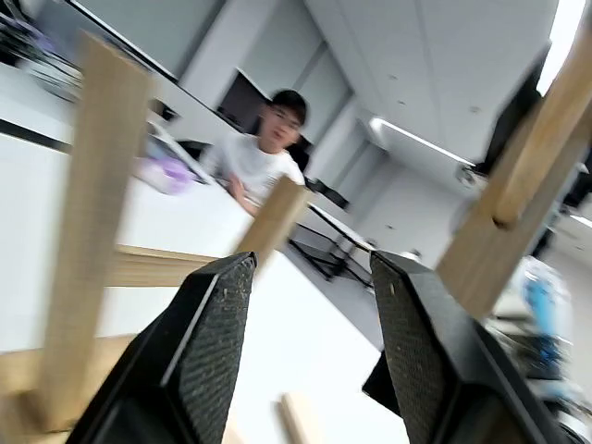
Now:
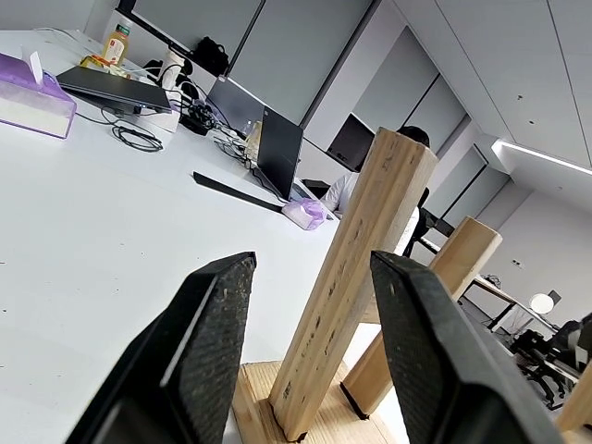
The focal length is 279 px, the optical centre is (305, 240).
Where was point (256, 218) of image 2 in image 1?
hidden
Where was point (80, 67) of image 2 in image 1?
out of view
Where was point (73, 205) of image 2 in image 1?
out of view
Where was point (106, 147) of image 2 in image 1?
out of view
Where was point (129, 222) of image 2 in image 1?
out of view
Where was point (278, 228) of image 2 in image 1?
hidden
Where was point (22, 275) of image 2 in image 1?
out of view
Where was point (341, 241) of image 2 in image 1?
moved
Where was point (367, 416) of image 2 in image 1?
hidden
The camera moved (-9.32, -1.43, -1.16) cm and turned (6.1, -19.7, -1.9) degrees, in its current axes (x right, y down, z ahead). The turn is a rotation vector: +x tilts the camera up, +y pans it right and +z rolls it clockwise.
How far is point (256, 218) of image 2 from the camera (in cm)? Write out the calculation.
Same point in image 1: hidden, so can't triangulate
Depth by eye ≈ 63.3 cm
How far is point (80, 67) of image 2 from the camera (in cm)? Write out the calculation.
Same point in image 1: out of view, so can't triangulate
Depth by eye ≈ 78.4 cm
